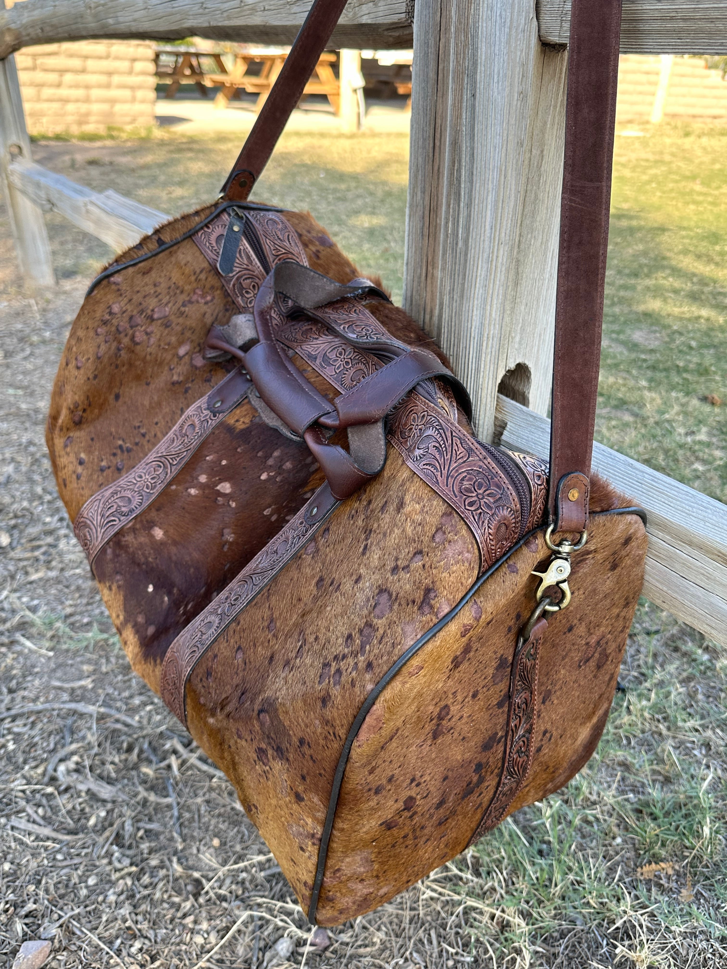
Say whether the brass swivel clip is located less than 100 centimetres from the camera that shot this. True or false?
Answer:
true
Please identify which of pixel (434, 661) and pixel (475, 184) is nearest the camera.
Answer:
pixel (434, 661)
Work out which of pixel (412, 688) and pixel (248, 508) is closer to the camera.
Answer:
pixel (412, 688)
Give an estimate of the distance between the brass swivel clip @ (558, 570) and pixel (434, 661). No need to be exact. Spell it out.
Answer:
twelve centimetres
